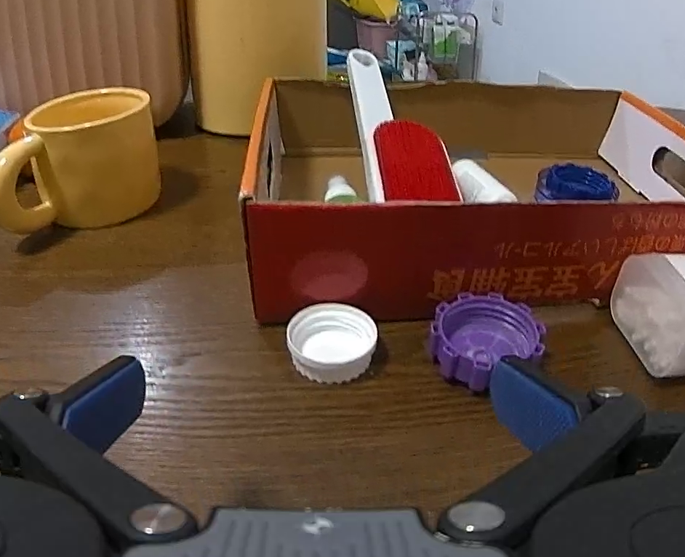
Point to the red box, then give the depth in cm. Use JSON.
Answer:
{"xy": [468, 266], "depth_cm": 26.1}

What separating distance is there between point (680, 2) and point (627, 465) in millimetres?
1169

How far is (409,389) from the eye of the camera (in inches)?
9.57

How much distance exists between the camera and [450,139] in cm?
46.1

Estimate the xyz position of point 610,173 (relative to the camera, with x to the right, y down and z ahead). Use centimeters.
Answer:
(24.7, -9.1, 45.1)

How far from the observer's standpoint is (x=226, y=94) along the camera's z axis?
0.48m

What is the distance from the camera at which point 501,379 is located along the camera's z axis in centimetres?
13.7

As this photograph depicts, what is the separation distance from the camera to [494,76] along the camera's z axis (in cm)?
185.0

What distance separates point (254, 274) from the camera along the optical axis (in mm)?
257

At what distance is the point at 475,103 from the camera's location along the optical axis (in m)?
0.44

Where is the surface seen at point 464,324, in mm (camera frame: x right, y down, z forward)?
(59, 23, 258)

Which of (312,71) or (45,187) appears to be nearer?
(45,187)

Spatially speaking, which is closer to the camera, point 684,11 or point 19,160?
point 19,160

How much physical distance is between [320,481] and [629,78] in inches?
49.38

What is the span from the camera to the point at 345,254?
9.91 inches

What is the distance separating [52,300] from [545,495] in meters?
0.29

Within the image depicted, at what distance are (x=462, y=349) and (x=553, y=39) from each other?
149.4 cm

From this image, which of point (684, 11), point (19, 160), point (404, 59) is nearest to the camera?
point (19, 160)
